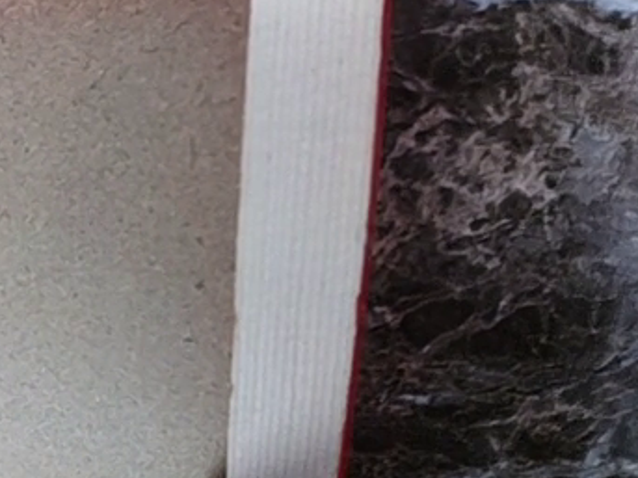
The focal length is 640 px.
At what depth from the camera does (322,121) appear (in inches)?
3.58

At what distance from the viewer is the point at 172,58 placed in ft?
0.314

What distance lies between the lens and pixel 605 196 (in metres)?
0.089

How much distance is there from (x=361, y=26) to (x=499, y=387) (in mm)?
59

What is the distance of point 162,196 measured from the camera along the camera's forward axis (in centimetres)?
10.0

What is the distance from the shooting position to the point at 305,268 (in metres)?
0.095

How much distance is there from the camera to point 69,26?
9.6 cm

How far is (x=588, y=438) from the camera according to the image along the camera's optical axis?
9.7 cm

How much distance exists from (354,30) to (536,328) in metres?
0.052

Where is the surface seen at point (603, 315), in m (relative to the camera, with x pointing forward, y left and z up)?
(0.092, -0.044, -0.012)

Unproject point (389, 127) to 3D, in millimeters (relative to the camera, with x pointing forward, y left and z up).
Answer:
(92, -10, 16)

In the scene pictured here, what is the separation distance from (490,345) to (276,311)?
34 mm

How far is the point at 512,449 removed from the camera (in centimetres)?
9.9

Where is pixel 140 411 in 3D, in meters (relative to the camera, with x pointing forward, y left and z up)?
(0.108, 0.032, -0.031)

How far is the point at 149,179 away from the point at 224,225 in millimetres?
14

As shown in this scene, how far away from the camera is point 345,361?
97mm

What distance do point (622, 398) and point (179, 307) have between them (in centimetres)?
7.5

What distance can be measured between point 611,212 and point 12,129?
0.099 m
